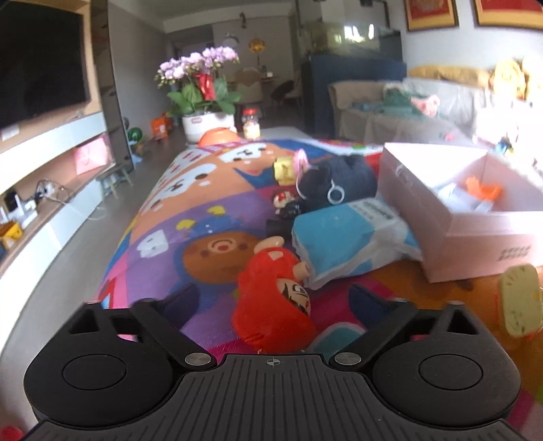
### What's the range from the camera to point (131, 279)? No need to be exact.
Approximately 21 centimeters.

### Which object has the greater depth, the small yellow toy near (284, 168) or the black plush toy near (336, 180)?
The small yellow toy.

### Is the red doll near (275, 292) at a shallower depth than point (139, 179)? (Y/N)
Y.

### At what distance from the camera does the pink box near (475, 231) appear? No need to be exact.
Approximately 15 centimeters.

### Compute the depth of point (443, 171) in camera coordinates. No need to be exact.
Approximately 30 centimeters.

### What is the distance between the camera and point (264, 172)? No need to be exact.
Approximately 39 centimeters.

